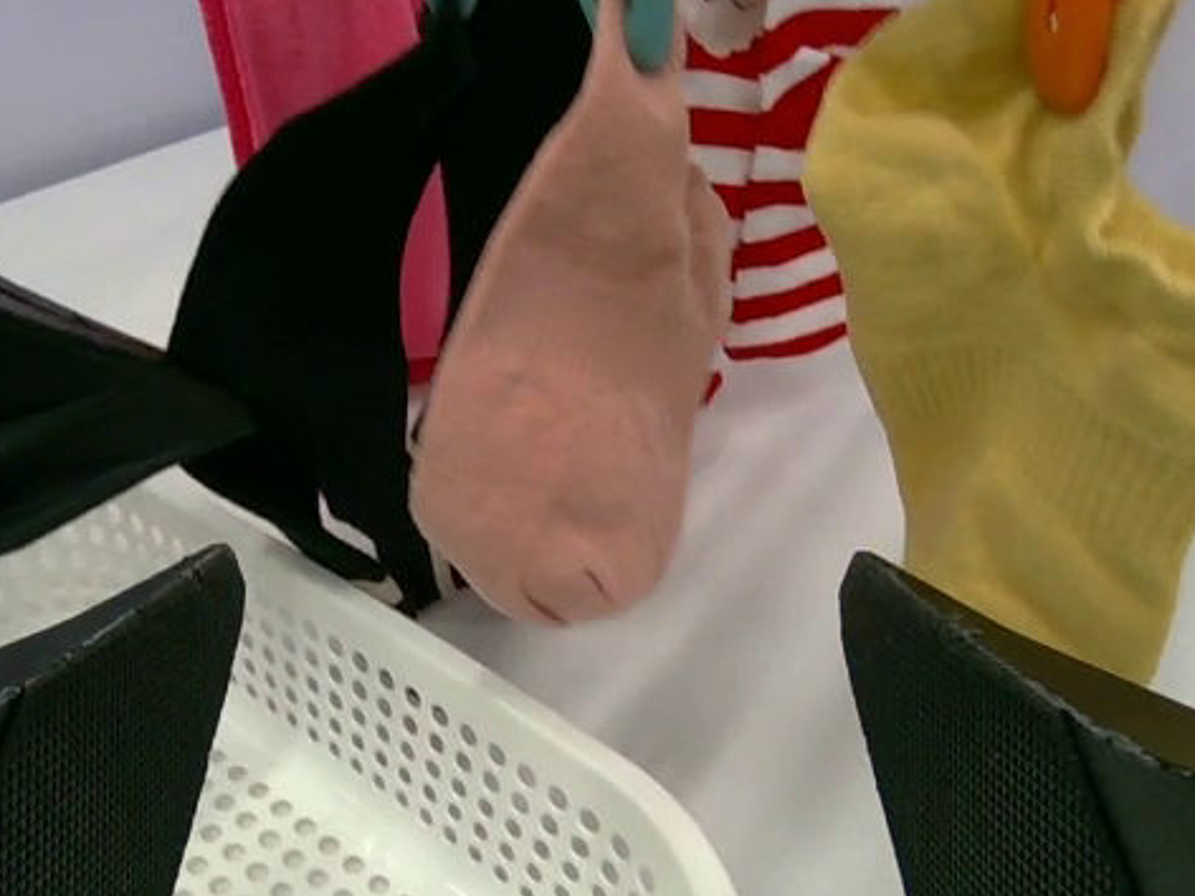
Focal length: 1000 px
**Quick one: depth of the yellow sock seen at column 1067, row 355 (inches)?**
About 7 inches from the camera.

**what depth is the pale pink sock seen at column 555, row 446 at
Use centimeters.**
The depth is 23 centimeters.

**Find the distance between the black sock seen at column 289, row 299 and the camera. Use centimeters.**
It's roughly 26 centimeters from the lens.

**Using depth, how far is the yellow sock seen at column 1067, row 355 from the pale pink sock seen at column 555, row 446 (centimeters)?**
Approximately 11 centimeters.

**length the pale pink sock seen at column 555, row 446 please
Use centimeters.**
I'd guess 13 centimeters.

